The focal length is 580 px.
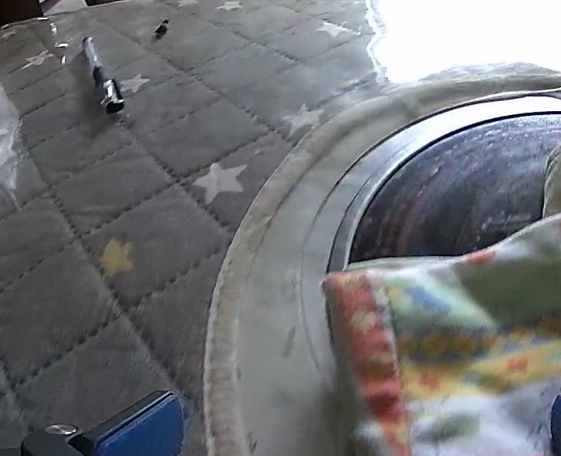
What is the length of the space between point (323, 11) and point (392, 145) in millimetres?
192

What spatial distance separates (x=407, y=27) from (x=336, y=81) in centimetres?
9.0

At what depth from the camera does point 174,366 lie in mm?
192

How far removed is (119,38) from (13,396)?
0.33 meters

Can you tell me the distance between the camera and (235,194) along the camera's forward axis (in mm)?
258

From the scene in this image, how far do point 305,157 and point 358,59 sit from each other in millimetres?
105

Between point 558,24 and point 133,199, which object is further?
point 558,24

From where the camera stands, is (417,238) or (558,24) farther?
(558,24)

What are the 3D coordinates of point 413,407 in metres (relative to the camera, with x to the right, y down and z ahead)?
(0.036, 0.050, 0.151)

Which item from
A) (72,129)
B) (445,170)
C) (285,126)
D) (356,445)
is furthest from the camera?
(72,129)

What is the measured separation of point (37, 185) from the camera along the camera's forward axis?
294 mm

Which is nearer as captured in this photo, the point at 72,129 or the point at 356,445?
the point at 356,445

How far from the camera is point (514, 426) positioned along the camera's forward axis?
0.14 m

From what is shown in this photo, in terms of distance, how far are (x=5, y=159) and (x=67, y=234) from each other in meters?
0.11

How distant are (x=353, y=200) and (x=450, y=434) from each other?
0.402 feet

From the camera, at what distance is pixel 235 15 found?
432 mm

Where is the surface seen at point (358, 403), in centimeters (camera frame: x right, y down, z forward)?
(2.1, 4.9, 15.3)

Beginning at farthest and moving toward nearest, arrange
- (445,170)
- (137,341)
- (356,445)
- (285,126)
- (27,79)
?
1. (27,79)
2. (285,126)
3. (445,170)
4. (137,341)
5. (356,445)

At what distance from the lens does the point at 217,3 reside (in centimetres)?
46.3

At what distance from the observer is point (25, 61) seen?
0.45 meters

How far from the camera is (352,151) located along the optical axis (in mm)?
269

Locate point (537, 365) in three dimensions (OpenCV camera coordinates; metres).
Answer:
(0.076, 0.041, 0.155)

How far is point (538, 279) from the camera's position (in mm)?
172
